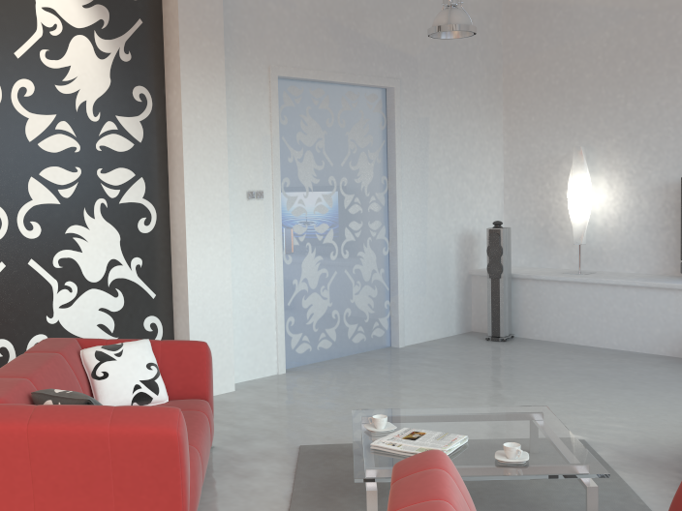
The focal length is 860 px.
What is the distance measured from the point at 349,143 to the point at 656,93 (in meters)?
2.95

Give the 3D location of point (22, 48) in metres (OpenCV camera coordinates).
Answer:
(-2.06, -1.34, 5.53)

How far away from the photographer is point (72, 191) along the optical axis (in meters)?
5.81

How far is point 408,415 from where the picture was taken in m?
4.70

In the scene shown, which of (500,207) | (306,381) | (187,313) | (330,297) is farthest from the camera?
(500,207)

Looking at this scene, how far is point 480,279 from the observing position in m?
8.94

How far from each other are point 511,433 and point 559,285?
420 centimetres

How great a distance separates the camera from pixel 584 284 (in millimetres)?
8100

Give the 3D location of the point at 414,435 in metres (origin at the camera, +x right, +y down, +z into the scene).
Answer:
(0.36, 0.88, 4.22)

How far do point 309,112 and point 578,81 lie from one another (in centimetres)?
297

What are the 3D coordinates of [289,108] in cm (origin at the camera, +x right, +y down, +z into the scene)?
(-44, -125, 727)

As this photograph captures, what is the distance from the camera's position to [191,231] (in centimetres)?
627

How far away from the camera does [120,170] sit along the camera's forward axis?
19.9 feet

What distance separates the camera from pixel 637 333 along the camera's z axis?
7756 millimetres

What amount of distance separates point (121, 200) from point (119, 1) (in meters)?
1.40

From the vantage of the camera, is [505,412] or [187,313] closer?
[505,412]

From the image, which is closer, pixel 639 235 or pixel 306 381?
pixel 306 381

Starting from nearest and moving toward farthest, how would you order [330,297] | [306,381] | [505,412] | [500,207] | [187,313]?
[505,412] < [187,313] < [306,381] < [330,297] < [500,207]

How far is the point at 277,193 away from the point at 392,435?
328 cm

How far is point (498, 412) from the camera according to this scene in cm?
472

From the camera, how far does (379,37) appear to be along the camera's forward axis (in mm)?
7888

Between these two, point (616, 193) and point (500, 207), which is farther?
point (500, 207)

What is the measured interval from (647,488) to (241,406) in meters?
2.87
